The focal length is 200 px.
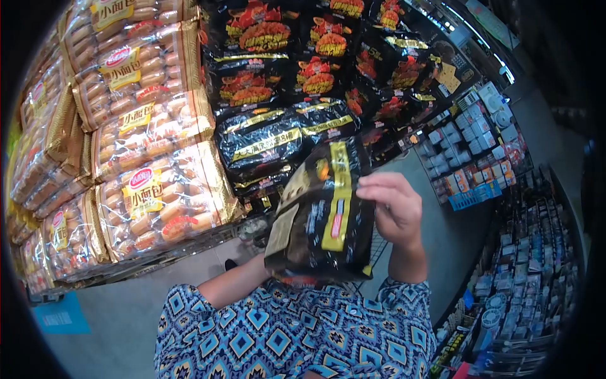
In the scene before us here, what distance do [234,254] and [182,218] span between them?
3.656 ft

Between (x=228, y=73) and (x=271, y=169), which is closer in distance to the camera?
(x=228, y=73)

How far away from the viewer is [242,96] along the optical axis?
0.430 metres

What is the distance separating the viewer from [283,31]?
319 millimetres

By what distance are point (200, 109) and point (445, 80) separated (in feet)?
2.864

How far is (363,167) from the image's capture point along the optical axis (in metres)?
0.269

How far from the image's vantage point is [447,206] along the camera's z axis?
2.182 m

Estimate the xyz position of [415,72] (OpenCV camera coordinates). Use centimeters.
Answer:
(34.9, -35.4, 43.5)

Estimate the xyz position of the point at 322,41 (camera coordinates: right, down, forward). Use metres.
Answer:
(0.056, -0.385, 0.398)

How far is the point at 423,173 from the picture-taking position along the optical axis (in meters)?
2.368

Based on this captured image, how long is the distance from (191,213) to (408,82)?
70.5 centimetres

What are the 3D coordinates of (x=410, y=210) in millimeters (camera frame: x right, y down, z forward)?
(133, 26, 209)

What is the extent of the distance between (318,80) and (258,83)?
0.639 ft

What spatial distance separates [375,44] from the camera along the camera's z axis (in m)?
0.389

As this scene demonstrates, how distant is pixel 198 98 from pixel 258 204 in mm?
399

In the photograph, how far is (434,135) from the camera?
2078 millimetres

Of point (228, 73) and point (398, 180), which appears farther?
point (228, 73)

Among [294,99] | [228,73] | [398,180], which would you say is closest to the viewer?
[398,180]

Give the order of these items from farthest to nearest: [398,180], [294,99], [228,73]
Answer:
[294,99], [228,73], [398,180]

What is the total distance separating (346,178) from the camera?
10.81 inches

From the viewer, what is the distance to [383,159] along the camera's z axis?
0.946 m

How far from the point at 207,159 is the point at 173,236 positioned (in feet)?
0.606
